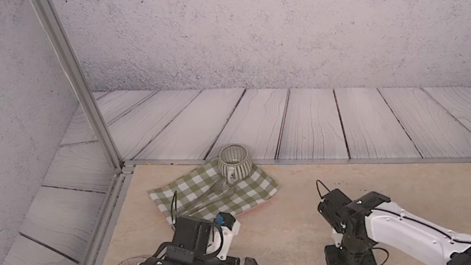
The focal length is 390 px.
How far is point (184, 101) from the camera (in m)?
1.111
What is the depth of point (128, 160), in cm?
126.9
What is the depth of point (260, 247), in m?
1.040
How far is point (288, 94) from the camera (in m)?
1.097
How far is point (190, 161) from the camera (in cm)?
126.5
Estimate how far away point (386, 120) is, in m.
1.170
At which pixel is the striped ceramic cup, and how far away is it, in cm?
(235, 164), 113.1 cm
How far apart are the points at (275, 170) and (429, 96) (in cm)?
49.3
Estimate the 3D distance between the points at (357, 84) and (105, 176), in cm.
81.0
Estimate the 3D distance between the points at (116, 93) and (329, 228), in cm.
69.3
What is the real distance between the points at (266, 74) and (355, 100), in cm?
26.5
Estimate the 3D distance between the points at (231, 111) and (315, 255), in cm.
47.4
